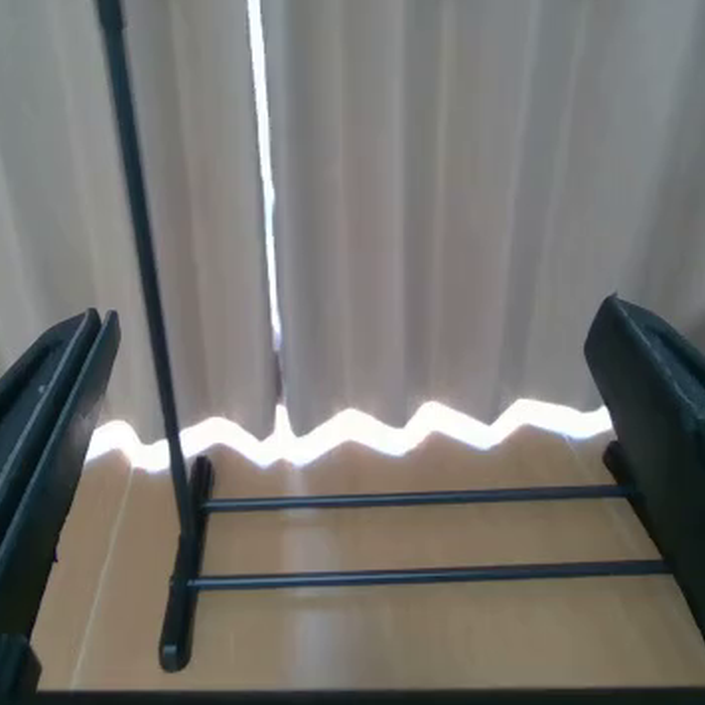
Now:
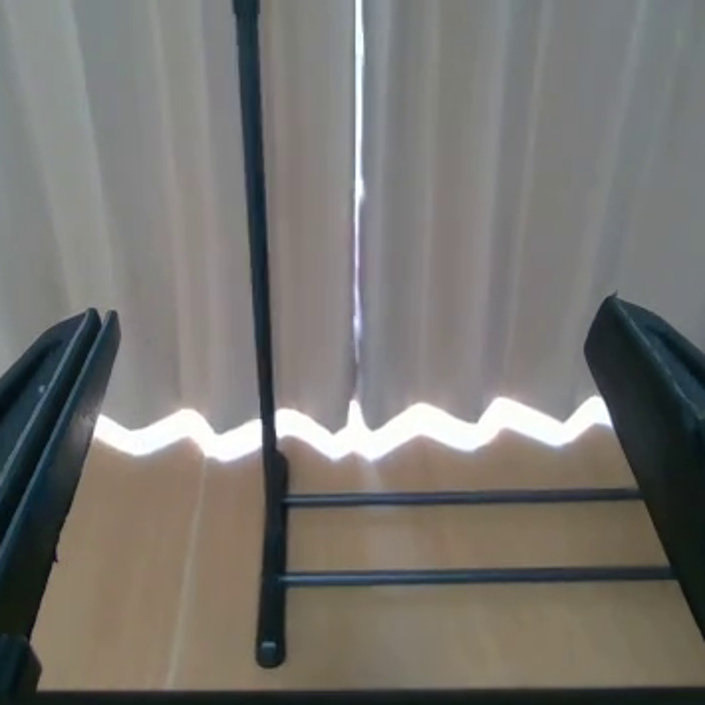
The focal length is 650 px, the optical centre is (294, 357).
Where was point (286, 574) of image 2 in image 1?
[198, 579]
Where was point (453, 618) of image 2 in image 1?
[361, 619]
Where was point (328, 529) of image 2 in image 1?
[246, 533]
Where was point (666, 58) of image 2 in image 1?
[560, 68]
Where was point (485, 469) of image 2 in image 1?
[412, 472]
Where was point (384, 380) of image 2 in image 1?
[307, 386]
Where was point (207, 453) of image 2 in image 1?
[134, 464]
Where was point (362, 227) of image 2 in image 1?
[274, 226]
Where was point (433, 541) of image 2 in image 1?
[350, 543]
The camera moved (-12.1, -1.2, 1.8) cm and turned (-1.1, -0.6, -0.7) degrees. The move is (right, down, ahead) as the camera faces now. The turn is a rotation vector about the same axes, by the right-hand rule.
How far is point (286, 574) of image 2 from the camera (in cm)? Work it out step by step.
Match in image 1: (198, 579)
Lens distortion: small
Without the rotation = (198, 579) rotated by (1.1, 0.6, 0.7) degrees = (203, 564)
Parallax in x = 203 - 286 = -83 px
Pixels from centre = 203 - 294 = -91 px
Depth = (focal length * move right - pixels from centre * move ahead) / parallax = (650 * (-12.1) - (-91) * 1.8) / (-83) = (-7865 - (-163.8)) / (-83) = -7701.2 / (-83) = 92.8 cm
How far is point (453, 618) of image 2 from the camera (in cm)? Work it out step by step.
Match in image 1: (361, 619)
Lens distortion: small
Without the rotation = (361, 619) rotated by (1.1, 0.6, 0.7) degrees = (364, 606)
Parallax in x = 364 - 453 = -89 px
Pixels from centre = 364 - 294 = 70 px
Depth = (focal length * move right - pixels from centre * move ahead) / parallax = (650 * (-12.1) - 70 * 1.8) / (-89) = (-7865 - 126) / (-89) = -7991 / (-89) = 89.8 cm
